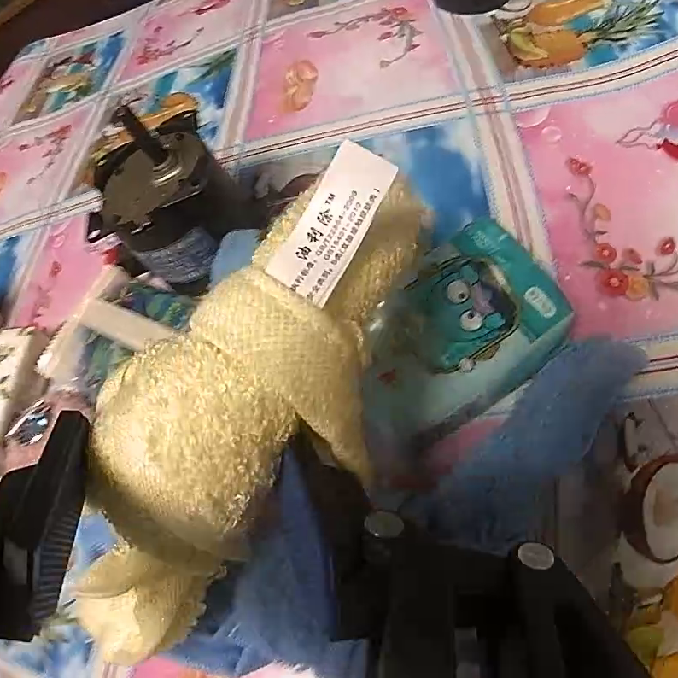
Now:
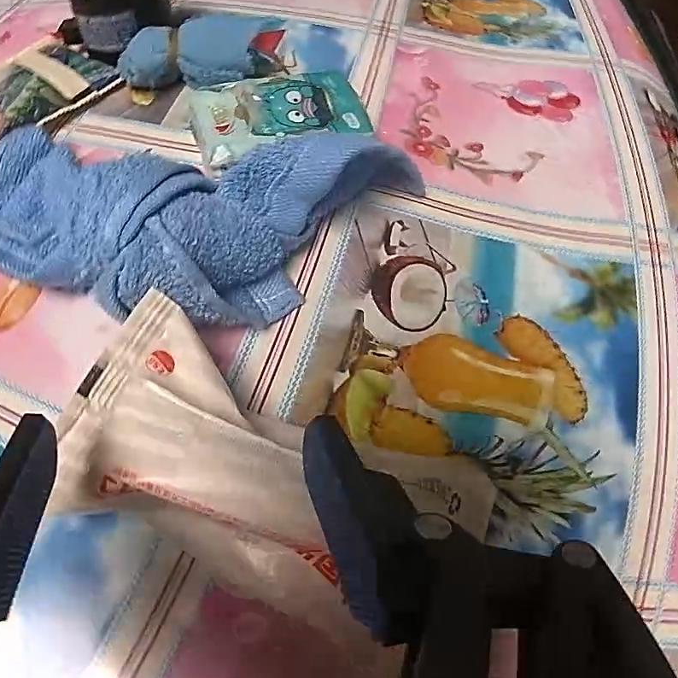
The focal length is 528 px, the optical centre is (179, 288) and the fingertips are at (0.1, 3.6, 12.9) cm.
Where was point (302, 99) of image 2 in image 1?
[469, 290]
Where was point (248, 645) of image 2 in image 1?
out of view
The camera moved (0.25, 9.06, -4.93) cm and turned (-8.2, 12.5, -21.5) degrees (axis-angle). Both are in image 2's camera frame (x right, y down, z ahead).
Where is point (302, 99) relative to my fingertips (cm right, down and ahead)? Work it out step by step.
In image 1: (469, 290)
Lens distortion: too large to triangulate
Depth by eye ≈ 22.2 cm
Right of the camera ≈ 5.6 cm
Down from the camera ≈ -8.5 cm
From the fingertips = (right, down, depth) − fingertips = (5.6, -8.5, 22.2) − (0.1, 3.6, 12.9) = (5.5, -12.1, 9.3) cm
Between the fingers? no
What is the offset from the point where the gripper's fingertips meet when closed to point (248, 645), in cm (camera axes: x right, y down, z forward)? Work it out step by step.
In image 1: out of view, so can't triangulate
Depth by eye ≈ 12.3 cm
Right of the camera ≈ 2.0 cm
Down from the camera ≈ 10.1 cm
From the fingertips = (right, down, depth) − fingertips = (2.0, 10.1, 12.3) − (0.1, 3.6, 12.9) = (1.9, 6.5, -0.6) cm
Between the fingers? no
